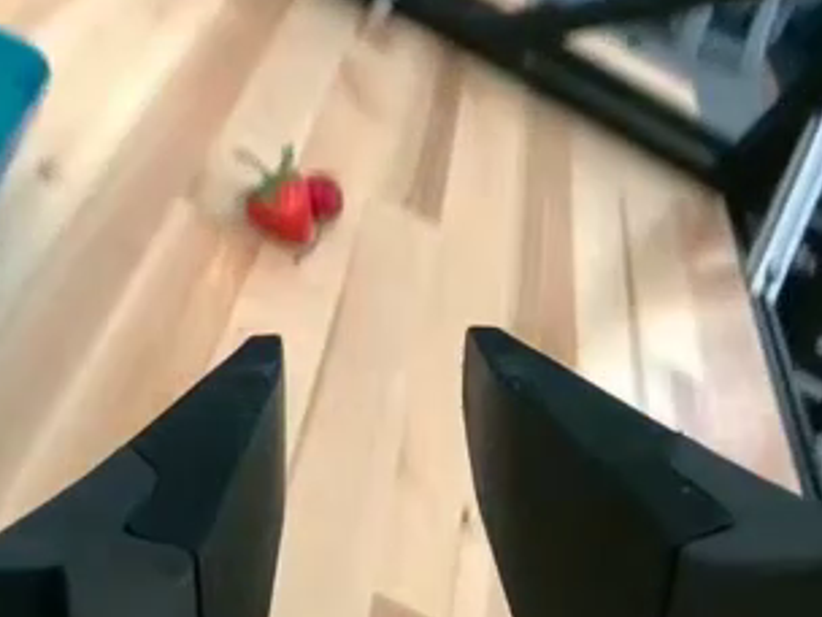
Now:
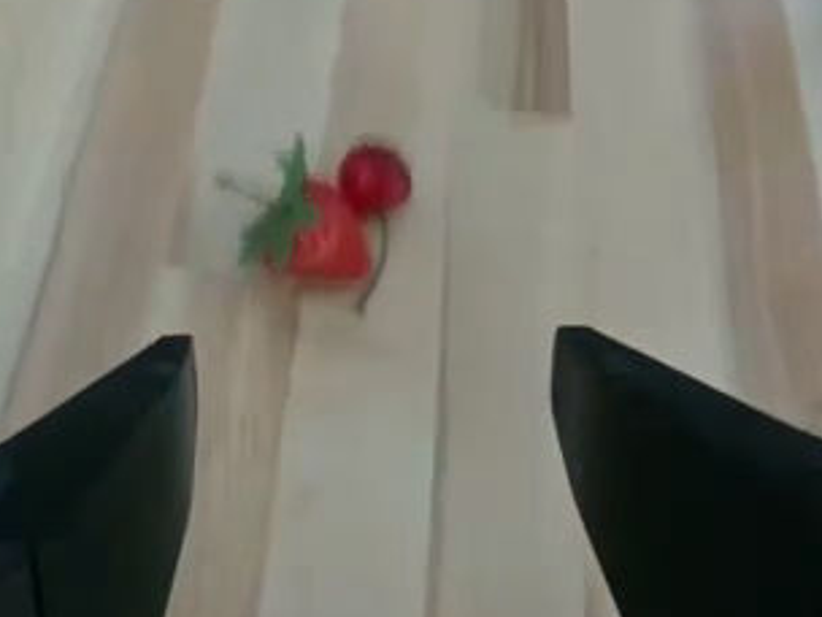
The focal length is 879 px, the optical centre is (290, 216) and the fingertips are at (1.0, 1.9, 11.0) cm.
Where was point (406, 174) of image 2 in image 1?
[341, 201]
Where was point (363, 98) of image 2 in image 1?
[321, 161]
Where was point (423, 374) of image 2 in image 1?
[327, 303]
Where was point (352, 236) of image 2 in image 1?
[303, 216]
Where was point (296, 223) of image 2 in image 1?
[277, 190]
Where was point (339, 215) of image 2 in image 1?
[302, 199]
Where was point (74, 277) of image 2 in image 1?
[127, 181]
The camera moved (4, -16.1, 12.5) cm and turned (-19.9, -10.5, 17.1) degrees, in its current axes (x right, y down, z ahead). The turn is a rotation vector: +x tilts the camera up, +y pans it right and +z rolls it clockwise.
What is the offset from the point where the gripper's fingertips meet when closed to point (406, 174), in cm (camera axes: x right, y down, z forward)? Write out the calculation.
In image 1: (341, 201)
Lens distortion: small
Without the rotation = (341, 201) rotated by (19.9, 10.5, -17.1) degrees = (459, -163)
Parallax in y = -163 − 174 = -337 px
Pixels from centre = -163 − 216 = -379 px
Depth = (focal length × move down − pixels from centre × move ahead) / parallax = (879 × (-16.1) − (-379) × 12.5) / (-337) = (-14151.9 − (-4737.5)) / (-337) = -9414.4 / (-337) = 27.9 cm
Right of the camera = (x − centre x) × depth / focal length = (406 − 290) × 27.9 / 879 = 3.7 cm
Down from the camera = (y − centre y) × depth / focal length = (174 − 216) × 27.9 / 879 = -1.3 cm
Offset = (right, down, depth) − fingertips = (3.7, -1.3, 27.9) − (1.0, 1.9, 11.0) = (2.7, -3.2, 16.9) cm
Between the fingers? no
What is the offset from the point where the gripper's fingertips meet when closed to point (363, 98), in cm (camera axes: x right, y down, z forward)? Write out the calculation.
In image 1: (321, 161)
Lens distortion: small
Without the rotation = (321, 161) rotated by (19.9, 10.5, -17.1) degrees = (426, -201)
Parallax in y = -201 − 98 = -299 px
Pixels from centre = -201 − 216 = -417 px
Depth = (focal length × move down − pixels from centre × move ahead) / parallax = (879 × (-16.1) − (-417) × 12.5) / (-299) = (-14151.9 − (-5212.5)) / (-299) = -8939.4 / (-299) = 29.9 cm
Right of the camera = (x − centre x) × depth / focal length = (363 − 290) × 29.9 / 879 = 2.5 cm
Down from the camera = (y − centre y) × depth / focal length = (98 − 216) × 29.9 / 879 = -4.0 cm
Offset = (right, down, depth) − fingertips = (2.5, -4.0, 29.9) − (1.0, 1.9, 11.0) = (1.5, -5.9, 18.9) cm
Between the fingers? no
